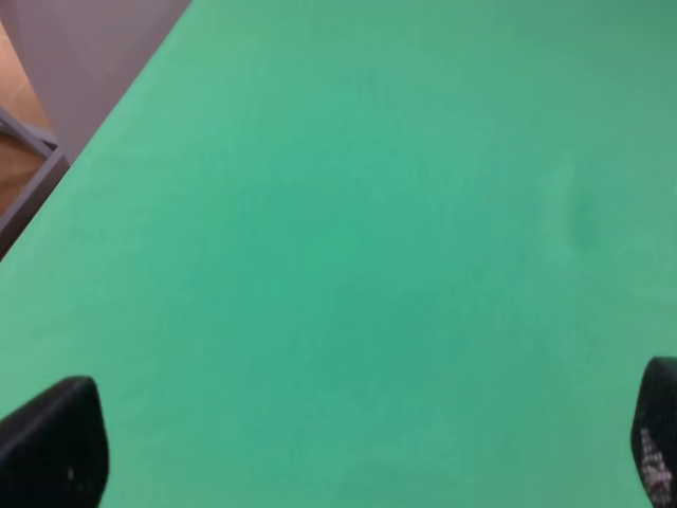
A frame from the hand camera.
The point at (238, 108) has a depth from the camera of 0.457 meters.
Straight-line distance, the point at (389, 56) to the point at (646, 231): 0.222 meters.
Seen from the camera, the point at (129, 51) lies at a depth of 0.504 meters.
